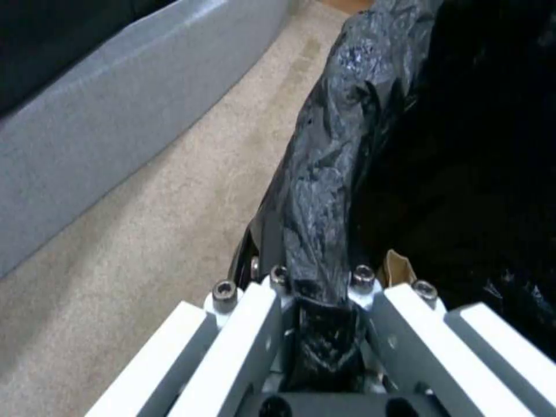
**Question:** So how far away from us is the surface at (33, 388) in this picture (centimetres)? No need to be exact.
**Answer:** approx. 35 cm

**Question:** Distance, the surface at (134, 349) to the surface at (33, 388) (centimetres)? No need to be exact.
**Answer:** approx. 12 cm

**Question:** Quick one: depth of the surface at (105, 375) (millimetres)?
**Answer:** approx. 372 mm

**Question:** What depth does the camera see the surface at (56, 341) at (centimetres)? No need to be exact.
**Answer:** approx. 38 cm

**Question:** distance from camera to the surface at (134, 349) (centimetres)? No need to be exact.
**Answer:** approx. 39 cm

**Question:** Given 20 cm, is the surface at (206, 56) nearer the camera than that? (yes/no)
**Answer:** no

